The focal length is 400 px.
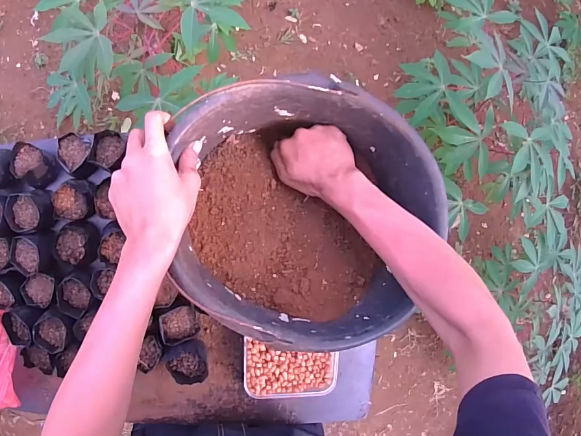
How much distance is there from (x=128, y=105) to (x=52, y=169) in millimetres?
328

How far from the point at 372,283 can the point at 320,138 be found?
0.198 meters

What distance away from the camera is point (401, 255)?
40.1 centimetres

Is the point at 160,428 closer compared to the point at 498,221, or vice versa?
the point at 160,428

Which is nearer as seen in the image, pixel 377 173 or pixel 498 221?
pixel 377 173

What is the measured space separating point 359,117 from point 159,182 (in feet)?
0.787

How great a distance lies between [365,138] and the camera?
0.500 metres

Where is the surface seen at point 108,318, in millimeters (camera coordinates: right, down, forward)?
(-153, 84, 306)

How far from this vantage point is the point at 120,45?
47.34 inches

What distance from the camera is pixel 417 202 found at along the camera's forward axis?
475 millimetres

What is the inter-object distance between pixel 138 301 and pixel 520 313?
51.31 inches

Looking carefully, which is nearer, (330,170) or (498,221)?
(330,170)

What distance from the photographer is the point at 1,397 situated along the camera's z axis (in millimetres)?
474

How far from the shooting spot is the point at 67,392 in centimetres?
26.8

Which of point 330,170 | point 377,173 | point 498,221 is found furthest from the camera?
point 498,221

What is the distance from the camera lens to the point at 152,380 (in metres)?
0.599

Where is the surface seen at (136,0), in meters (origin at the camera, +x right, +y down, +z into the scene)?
(-0.305, -0.484, 0.730)

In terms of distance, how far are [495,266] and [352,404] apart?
2.420ft

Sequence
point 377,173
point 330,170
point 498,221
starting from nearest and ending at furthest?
point 330,170 < point 377,173 < point 498,221

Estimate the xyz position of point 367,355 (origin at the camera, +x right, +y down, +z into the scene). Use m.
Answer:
(0.139, 0.230, 0.651)

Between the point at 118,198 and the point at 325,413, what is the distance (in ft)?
1.719

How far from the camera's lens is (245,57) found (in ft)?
4.489

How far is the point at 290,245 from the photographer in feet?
1.679
